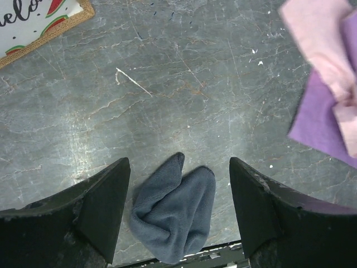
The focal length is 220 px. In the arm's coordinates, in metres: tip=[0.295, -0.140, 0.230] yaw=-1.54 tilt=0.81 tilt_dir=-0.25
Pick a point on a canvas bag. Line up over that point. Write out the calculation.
Canvas bag: at (33, 22)
Spot straight below the gripper: (142, 131)
Offset right in the picture ≈ -0.129 m
Offset up in the picture ≈ 0.137 m
Picture right, in the arm's axes = (cos(yaw), sin(yaw)) = (cos(-1.54), sin(-1.54)) = (0.031, -1.000)
Picture up, in the arm's axes = (-sin(yaw), cos(yaw)) = (1.000, 0.031)
Move = offset right * picture right + offset up * picture up = -0.129 * (0.031, -1.000) + 0.137 * (1.000, 0.031) = (0.133, 0.133) m
Goal = tip + move = (0.295, -0.140) + (0.133, 0.133) = (0.428, -0.007) m
Length of the move = sqrt(0.133^2 + 0.133^2) = 0.188 m
Lined up to begin with (within 0.02 m)? 0.188 >= 0.02, so no
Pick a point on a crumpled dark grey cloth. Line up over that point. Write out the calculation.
Crumpled dark grey cloth: at (173, 218)
Spot straight below the gripper: (142, 131)
Offset right in the picture ≈ 0.041 m
Offset up in the picture ≈ -0.136 m
Picture right, in the arm's axes = (cos(yaw), sin(yaw)) = (cos(-1.54), sin(-1.54)) = (0.031, -1.000)
Picture up, in the arm's axes = (-sin(yaw), cos(yaw)) = (1.000, 0.031)
Move = offset right * picture right + offset up * picture up = 0.041 * (0.031, -1.000) + (-0.136) * (1.000, 0.031) = (-0.135, -0.045) m
Goal = tip + move = (0.295, -0.140) + (-0.135, -0.045) = (0.160, -0.185) m
Length of the move = sqrt((-0.135)^2 + (-0.045)^2) = 0.142 m
Lined up to begin with (within 0.02 m)? 0.142 >= 0.02, so no
